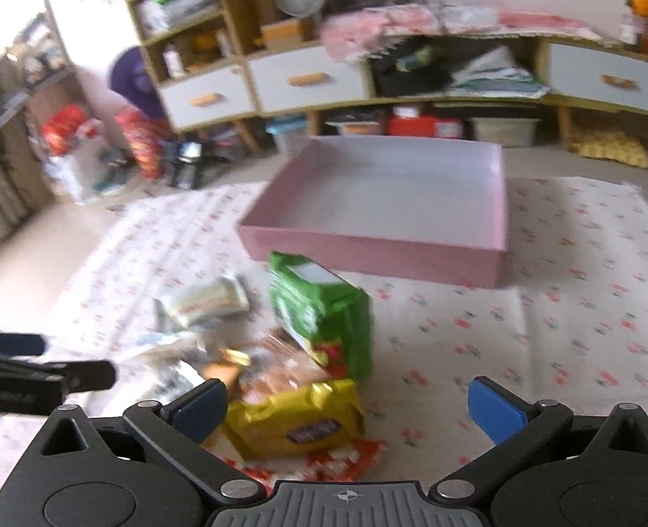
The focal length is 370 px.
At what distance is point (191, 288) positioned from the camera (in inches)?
14.17

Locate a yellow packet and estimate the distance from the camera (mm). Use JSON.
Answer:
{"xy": [294, 418], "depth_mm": 199}

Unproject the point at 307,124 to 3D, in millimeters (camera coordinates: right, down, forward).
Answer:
(-61, -485, 1228)

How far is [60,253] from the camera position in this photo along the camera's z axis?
1.386m

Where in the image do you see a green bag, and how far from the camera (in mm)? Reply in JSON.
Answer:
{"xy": [321, 312], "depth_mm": 198}

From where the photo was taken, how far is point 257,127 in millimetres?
1296

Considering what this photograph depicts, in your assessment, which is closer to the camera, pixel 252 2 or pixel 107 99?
pixel 252 2

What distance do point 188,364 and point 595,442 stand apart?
308 millimetres

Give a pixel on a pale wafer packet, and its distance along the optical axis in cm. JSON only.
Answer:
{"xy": [205, 300], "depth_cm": 33.9}

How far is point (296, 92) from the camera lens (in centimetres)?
110.3

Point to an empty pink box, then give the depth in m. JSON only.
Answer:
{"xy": [387, 203], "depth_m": 0.417}

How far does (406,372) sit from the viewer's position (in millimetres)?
262

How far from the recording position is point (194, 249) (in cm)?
44.0

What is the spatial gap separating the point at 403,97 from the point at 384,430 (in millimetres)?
1026

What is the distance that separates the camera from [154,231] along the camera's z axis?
19.78 inches

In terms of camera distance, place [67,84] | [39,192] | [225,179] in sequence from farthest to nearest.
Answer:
1. [39,192]
2. [67,84]
3. [225,179]

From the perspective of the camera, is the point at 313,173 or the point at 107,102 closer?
the point at 313,173

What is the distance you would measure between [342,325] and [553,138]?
126.0 cm

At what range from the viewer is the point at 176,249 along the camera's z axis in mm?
452

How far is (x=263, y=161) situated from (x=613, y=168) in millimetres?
1230

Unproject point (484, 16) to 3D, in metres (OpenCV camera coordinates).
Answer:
(0.439, -0.725, 0.812)
